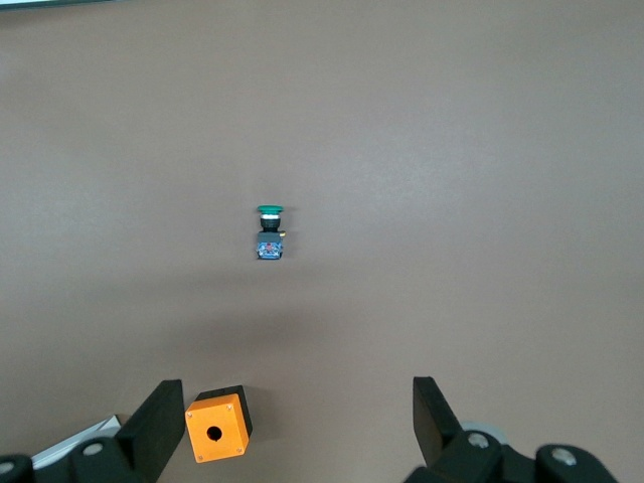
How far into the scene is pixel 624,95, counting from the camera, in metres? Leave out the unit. 0.566
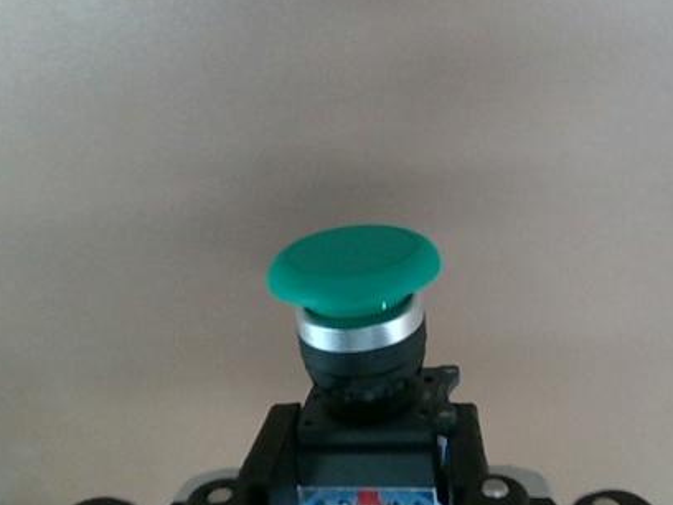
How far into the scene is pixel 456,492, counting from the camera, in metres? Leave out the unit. 0.123
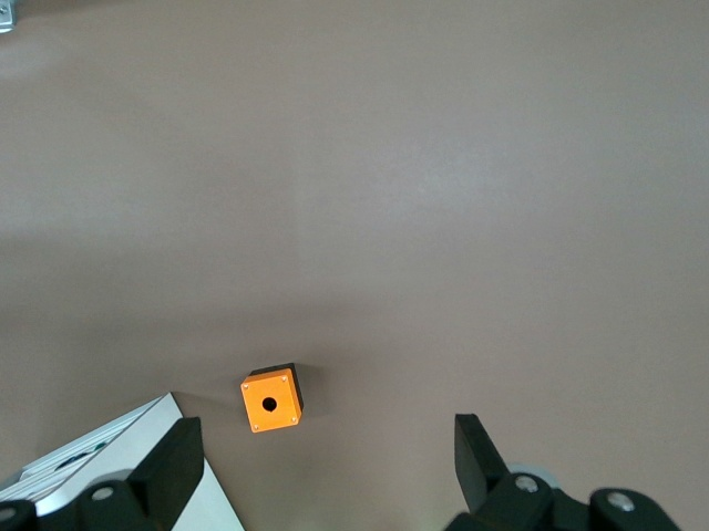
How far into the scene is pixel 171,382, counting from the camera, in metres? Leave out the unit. 0.698
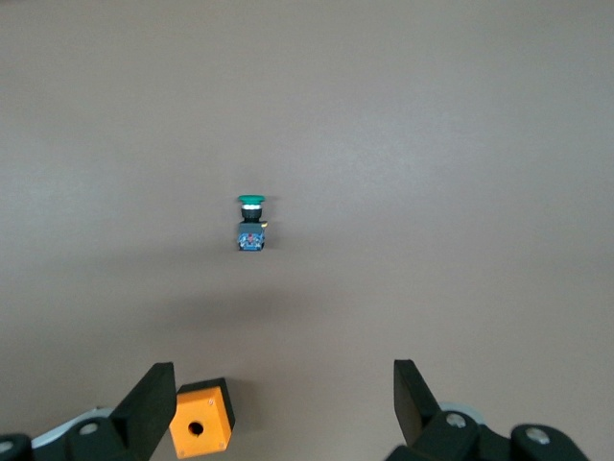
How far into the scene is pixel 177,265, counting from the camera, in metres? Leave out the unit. 0.558
